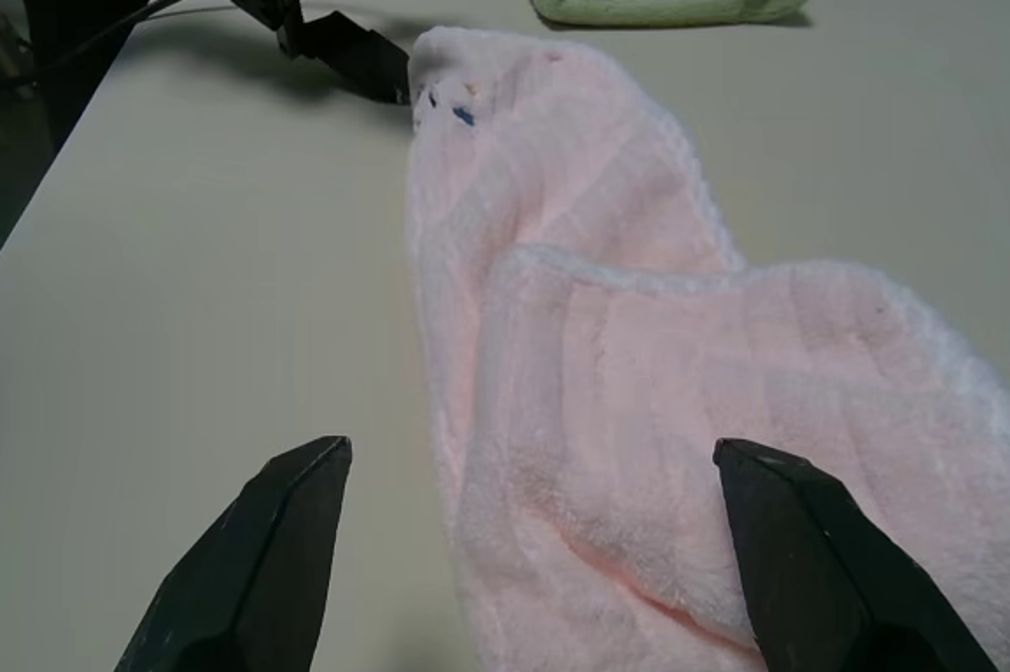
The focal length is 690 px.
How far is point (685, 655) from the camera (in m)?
0.143
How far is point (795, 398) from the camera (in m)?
0.154
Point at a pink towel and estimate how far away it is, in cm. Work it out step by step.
Position in the image: (601, 333)
Edges: (429, 382), (969, 349)
Apparent size = sqrt((969 - 429)^2 + (382 - 349)^2) = 541 px
Real size ≈ 13.1 cm
Distance = focal length * real size / apparent size = 690 * 13.1 / 541 = 16.7 cm
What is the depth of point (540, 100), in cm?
30.8
